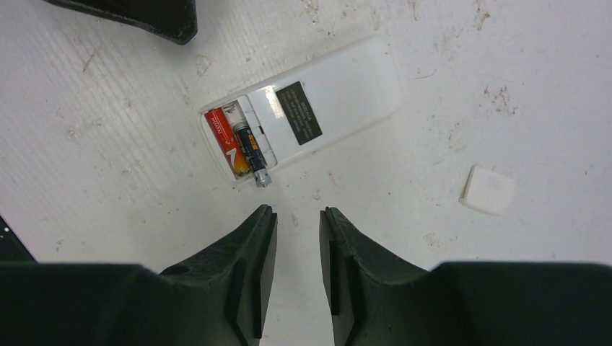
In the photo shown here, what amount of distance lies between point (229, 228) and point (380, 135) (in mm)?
128

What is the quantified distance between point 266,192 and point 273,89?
0.234 ft

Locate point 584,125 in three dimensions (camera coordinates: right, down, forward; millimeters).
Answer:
(256, -42, 281)

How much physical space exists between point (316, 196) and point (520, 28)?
0.210 m

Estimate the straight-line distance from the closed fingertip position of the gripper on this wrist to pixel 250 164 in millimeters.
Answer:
61

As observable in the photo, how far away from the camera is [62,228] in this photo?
19.3 centimetres

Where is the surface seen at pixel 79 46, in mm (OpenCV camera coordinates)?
(-129, -72, 177)

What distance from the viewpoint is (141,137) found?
194 mm

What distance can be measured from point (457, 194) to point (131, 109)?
0.825ft

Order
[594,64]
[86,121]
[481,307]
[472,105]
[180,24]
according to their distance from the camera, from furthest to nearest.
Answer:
[594,64]
[472,105]
[86,121]
[180,24]
[481,307]

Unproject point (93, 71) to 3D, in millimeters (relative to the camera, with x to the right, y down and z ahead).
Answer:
(-123, -59, 181)

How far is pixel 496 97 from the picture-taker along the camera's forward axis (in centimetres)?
25.2

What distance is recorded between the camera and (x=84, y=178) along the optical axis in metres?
0.191

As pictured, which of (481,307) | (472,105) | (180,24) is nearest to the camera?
(481,307)

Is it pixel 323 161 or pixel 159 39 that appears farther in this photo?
pixel 323 161

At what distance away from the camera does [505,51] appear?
24.6 cm

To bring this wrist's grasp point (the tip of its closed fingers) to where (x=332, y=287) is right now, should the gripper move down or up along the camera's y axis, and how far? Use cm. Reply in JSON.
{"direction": "down", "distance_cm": 2.1}

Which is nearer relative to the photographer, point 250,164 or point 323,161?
point 250,164

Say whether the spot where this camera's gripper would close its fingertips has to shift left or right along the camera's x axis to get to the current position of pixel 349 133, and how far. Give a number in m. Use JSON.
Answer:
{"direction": "right", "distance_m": 0.036}

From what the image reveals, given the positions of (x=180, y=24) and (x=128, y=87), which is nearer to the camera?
(x=180, y=24)

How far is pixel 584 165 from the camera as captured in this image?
0.291 metres

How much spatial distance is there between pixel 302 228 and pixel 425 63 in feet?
0.501

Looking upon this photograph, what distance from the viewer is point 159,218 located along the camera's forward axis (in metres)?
0.207

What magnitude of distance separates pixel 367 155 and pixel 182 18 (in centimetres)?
14.9

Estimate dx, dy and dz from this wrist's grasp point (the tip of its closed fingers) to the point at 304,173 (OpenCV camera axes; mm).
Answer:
(3, -18, 75)

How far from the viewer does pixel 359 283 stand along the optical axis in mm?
64

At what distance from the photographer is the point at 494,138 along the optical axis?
26.0cm
